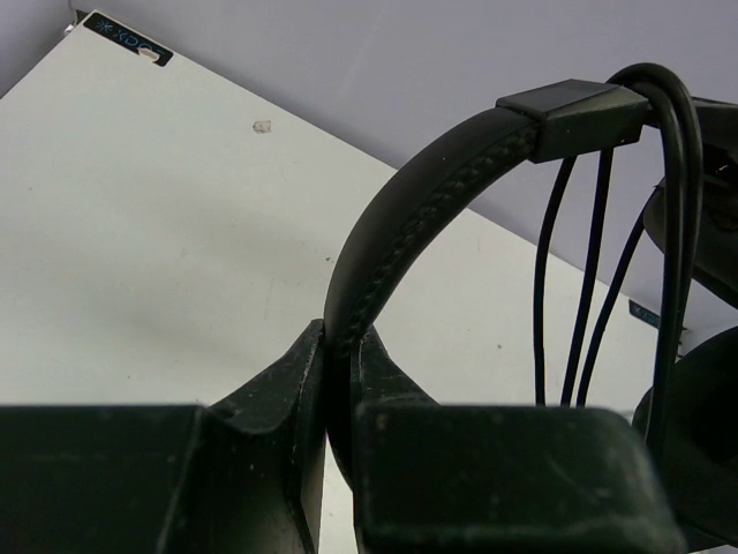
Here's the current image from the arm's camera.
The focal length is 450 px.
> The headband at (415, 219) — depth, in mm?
approx. 102 millimetres
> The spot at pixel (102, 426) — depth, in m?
approx. 0.033 metres
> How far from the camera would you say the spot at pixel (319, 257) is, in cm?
approx. 60.5 centimetres
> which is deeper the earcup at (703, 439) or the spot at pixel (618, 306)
the spot at pixel (618, 306)
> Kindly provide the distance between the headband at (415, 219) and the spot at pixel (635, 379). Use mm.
approx. 822 millimetres
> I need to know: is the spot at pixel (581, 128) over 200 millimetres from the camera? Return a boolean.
false
